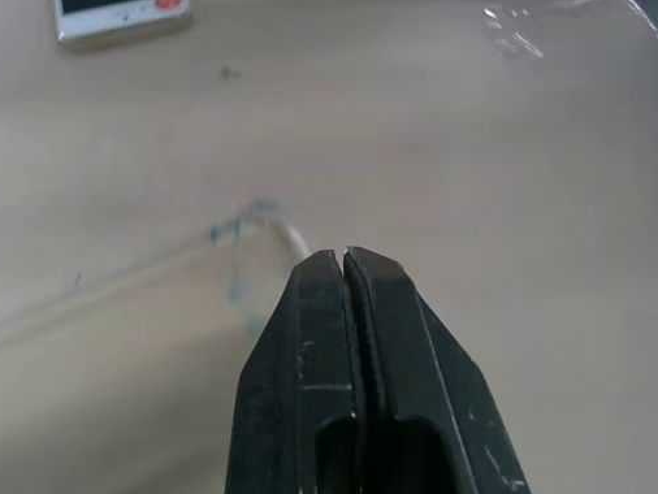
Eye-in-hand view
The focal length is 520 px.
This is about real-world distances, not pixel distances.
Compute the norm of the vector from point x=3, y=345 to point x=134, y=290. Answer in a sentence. As the crow flies, point x=3, y=345 to point x=134, y=290 is 0.035 m.
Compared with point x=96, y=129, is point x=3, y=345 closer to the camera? Yep
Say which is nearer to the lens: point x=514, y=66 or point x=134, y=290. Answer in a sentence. Depth-wise, of point x=514, y=66 and point x=134, y=290, the nearer is point x=134, y=290.
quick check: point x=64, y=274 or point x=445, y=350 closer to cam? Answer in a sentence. Between point x=64, y=274 and point x=445, y=350, the one more in the foreground is point x=445, y=350.
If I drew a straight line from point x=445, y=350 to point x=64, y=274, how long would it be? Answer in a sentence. A straight line from point x=445, y=350 to point x=64, y=274 would be 0.113 m long.
